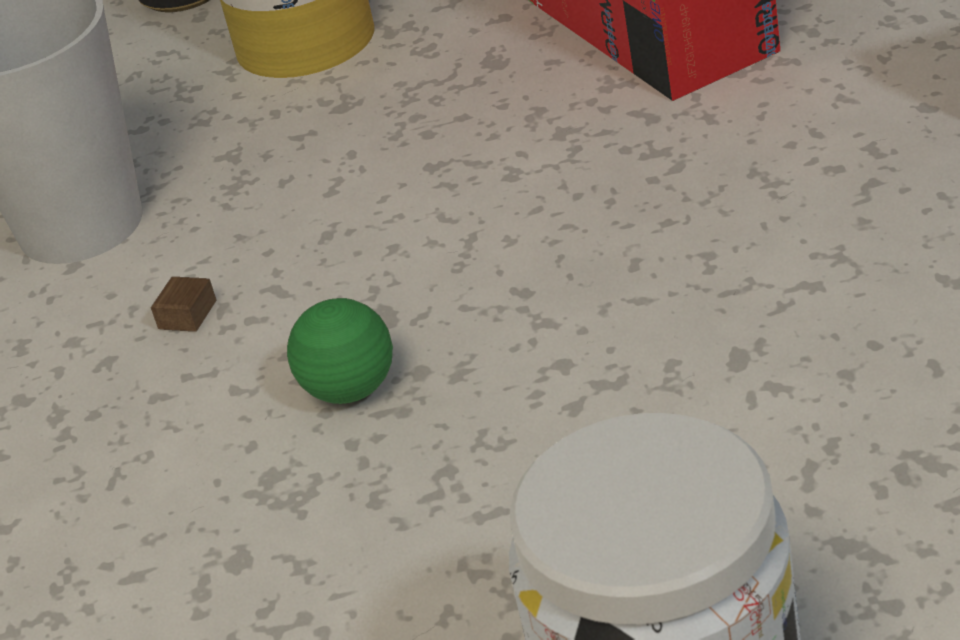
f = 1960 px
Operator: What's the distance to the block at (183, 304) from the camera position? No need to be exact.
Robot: The camera sees the block at (183, 304) at a depth of 852 mm.
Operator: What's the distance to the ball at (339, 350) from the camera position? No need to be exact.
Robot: The camera sees the ball at (339, 350) at a depth of 774 mm.
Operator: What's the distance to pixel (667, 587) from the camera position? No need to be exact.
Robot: The camera sees pixel (667, 587) at a depth of 540 mm.
